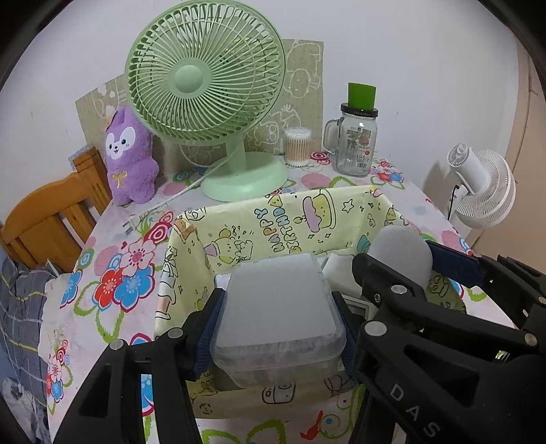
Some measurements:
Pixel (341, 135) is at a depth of 349 millimeters.
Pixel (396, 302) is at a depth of 65 millimeters.
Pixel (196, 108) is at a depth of 203 millimeters.
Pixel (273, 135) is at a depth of 449 millimeters.
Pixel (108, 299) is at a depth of 218 millimeters.
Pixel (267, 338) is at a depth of 80 millimeters.
